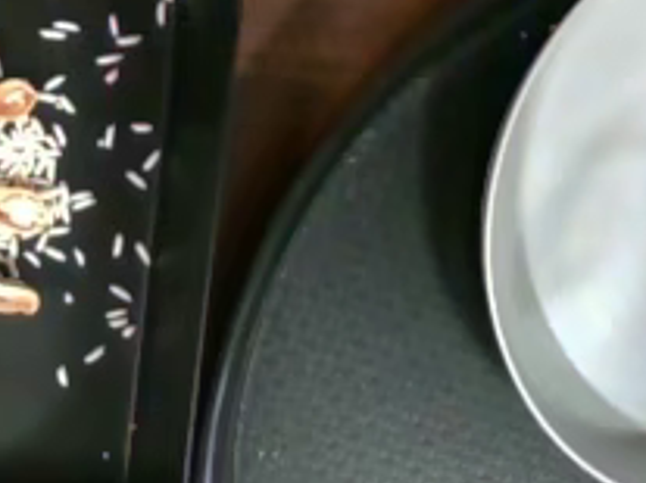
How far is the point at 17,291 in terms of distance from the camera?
27.5 centimetres

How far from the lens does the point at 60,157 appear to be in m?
0.28

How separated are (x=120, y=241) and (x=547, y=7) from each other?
0.463ft

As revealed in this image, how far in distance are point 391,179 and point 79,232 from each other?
0.303 feet

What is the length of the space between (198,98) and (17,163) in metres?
0.05

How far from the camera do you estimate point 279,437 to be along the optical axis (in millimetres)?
308

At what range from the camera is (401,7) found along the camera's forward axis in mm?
300

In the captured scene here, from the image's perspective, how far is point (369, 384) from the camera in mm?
314

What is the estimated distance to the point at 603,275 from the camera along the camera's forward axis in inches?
12.93

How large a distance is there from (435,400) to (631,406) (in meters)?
0.07

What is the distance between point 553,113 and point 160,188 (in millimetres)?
118

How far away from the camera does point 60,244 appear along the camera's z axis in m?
0.28

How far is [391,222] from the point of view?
0.31 m

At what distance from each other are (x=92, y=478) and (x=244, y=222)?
0.09 m

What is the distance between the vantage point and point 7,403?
283 mm

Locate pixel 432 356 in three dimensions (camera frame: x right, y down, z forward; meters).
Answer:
(0.032, 0.035, 0.319)

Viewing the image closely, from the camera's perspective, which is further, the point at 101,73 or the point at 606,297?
the point at 606,297

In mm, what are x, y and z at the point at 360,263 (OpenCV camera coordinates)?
(10, 6, 306)

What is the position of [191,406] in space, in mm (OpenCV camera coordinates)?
(-37, 46, 282)
